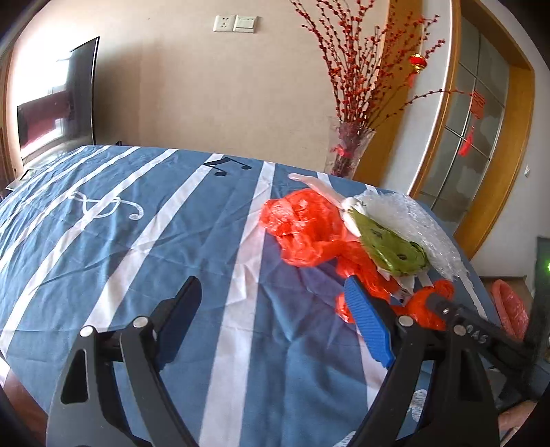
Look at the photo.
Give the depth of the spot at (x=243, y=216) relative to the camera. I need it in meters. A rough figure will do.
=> 0.31m
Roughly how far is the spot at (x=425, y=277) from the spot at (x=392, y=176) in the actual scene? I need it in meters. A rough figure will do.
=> 0.78m
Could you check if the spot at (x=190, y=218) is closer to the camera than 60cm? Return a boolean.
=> true
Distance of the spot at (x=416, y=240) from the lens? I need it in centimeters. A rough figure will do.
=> 24cm
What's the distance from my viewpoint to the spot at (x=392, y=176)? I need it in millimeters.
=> 888mm
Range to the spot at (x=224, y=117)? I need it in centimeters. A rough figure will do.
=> 79cm
